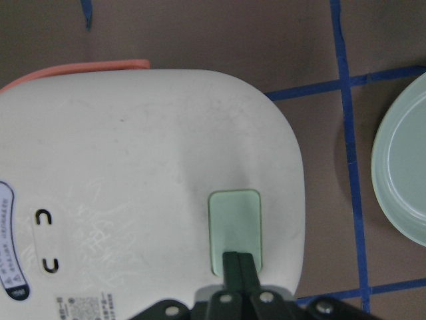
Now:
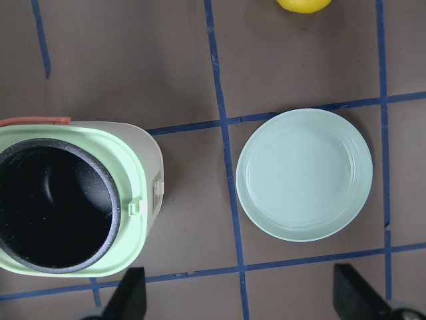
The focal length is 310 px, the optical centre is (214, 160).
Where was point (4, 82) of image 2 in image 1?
[27, 39]
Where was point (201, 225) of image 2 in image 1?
[309, 233]
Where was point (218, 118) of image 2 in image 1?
[337, 77]
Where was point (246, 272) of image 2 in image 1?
[372, 296]
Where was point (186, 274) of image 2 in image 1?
hidden
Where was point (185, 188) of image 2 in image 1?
hidden
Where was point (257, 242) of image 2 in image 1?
[389, 254]
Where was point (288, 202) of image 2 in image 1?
out of view
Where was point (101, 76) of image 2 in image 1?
[167, 23]
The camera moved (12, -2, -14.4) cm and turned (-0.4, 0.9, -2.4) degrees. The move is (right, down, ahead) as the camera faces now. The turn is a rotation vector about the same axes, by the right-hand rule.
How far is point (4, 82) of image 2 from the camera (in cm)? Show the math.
Match in image 1: (27, 39)
Lens distortion: small
Without the rotation = (27, 39) rotated by (0.4, -0.9, 2.4) degrees = (25, 27)
Disparity in y = 27 - 82 = -55 px
Pixels from centre = 27 - 160 = -133 px
Depth = (focal length * move down - pixels from centre * move ahead) / disparity = (310 * (-2) - (-133) * (-14.4)) / (-55) = (-620 - 1915.2) / (-55) = -2535.2 / (-55) = 46.1 cm
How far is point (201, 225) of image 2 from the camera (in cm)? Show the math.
Match in image 1: (309, 233)
Lens distortion: small
Without the rotation = (309, 233) rotated by (0.4, -0.9, 2.4) degrees = (300, 234)
Disparity in x = 300 - 201 = 99 px
Pixels from centre = 300 - 214 = 86 px
Depth = (focal length * move right - pixels from centre * move ahead) / disparity = (310 * 12 - 86 * (-14.4)) / 99 = (3720 - (-1238.4)) / 99 = 4958.4 / 99 = 50.1 cm
